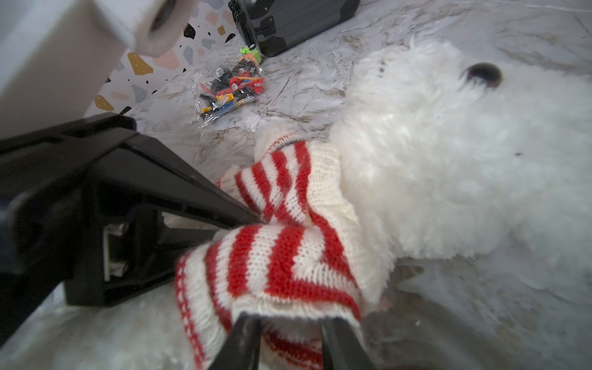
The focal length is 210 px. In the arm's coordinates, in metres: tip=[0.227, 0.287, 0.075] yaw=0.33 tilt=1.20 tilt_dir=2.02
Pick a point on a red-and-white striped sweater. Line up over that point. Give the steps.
Red-and-white striped sweater: pixel (278, 269)
Where the gripper would land: (288, 301)
Gap right in the image ≈ 0.004 m
Gap up in the image ≈ 0.005 m
Image right, in the arm's axes = (cos(yaw), sin(yaw)) = (cos(0.33), sin(0.33)) = (0.946, 0.324)
Image up, in the arm's axes = (-sin(yaw), cos(yaw)) = (-0.324, 0.946)
Move = gap right × image right + gap up × image up = 0.004 × (0.946, 0.324) + 0.005 × (-0.324, 0.946) = (0.002, 0.006) m
Target = tip + move = (0.227, 0.287) + (0.002, 0.006) = (0.229, 0.293) m
Length of the move = √(0.002² + 0.006²) = 0.006 m
Lined up before the move (within 0.02 m)? 0.006 < 0.02, so yes
